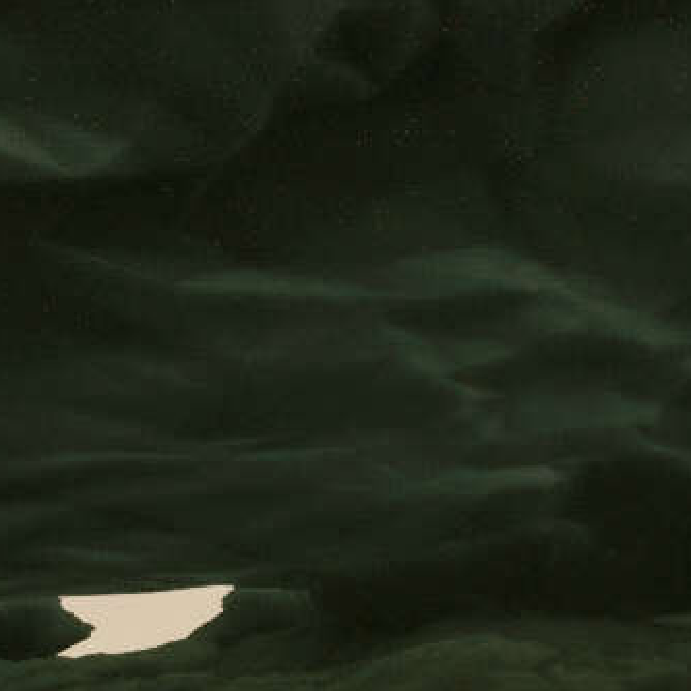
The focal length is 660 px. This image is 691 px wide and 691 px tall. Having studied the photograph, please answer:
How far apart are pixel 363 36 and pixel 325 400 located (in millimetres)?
3777

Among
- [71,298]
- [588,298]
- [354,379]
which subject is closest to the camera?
[71,298]

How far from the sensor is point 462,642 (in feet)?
27.3

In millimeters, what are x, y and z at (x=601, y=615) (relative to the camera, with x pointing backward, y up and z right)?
(-10075, -4165, 4002)

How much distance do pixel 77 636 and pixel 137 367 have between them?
16.7m

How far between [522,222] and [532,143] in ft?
2.11

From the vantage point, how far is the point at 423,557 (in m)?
11.8

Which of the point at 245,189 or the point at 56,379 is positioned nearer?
the point at 245,189

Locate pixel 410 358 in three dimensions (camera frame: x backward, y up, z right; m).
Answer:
(-6.55, -0.12, 0.68)

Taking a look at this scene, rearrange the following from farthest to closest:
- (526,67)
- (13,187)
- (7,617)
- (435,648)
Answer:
(7,617)
(435,648)
(13,187)
(526,67)

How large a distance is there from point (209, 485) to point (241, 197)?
4731mm

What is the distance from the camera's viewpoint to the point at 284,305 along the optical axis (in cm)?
544

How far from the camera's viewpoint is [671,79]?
13.1 ft

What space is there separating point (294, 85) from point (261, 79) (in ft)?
0.69

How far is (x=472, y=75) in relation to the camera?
3932 mm

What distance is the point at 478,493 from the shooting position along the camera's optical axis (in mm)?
10500

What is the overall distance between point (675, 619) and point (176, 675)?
906cm

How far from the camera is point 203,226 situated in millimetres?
4497

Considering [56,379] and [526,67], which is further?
[56,379]

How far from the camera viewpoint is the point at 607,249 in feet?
16.9

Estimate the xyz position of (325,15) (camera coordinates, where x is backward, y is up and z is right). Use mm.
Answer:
(-4009, 2040, -104)

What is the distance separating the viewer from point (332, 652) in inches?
456
